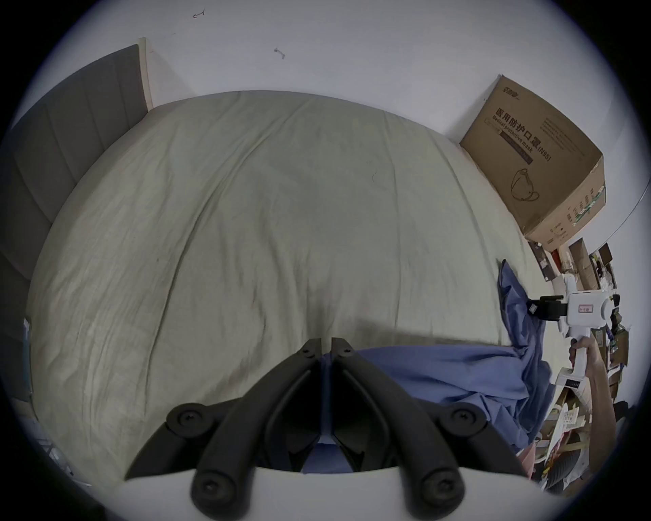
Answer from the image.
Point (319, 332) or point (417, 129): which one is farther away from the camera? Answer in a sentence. For point (319, 332) versus point (417, 129), the deeper object is point (417, 129).
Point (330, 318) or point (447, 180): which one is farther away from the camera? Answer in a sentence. For point (330, 318) versus point (447, 180), the deeper object is point (447, 180).
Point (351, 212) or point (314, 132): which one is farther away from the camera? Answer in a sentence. For point (351, 212) versus point (314, 132), the deeper object is point (314, 132).
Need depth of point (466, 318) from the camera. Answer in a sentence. From the lens, point (466, 318) is about 22.7 cm away.
